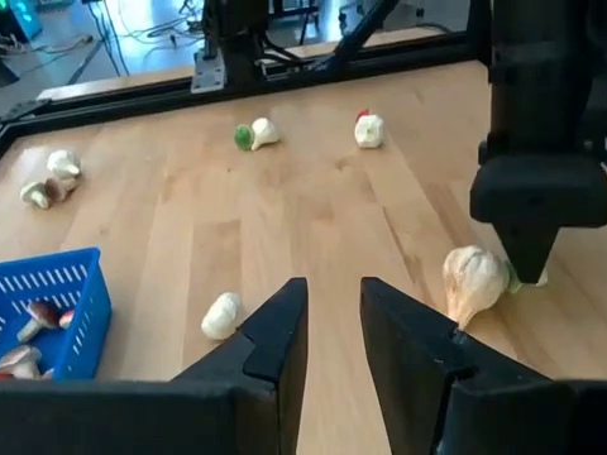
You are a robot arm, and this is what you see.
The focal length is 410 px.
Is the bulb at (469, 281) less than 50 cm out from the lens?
yes

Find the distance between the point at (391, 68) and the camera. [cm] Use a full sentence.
From the look of it, the point at (391, 68) is 63.1 cm from the camera.

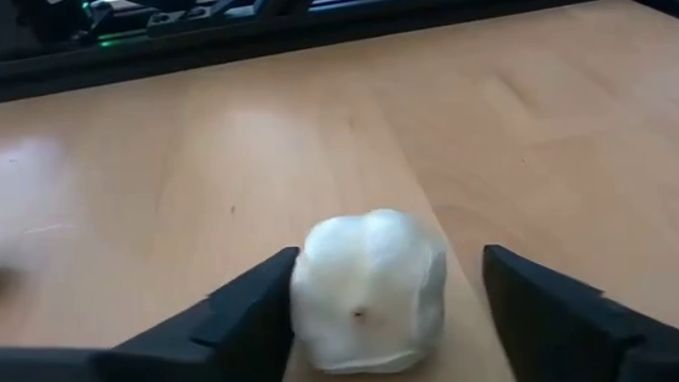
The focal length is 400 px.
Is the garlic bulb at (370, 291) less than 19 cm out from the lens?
yes

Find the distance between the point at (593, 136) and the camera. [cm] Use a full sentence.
From the look of it, the point at (593, 136) is 13.9 cm from the camera.

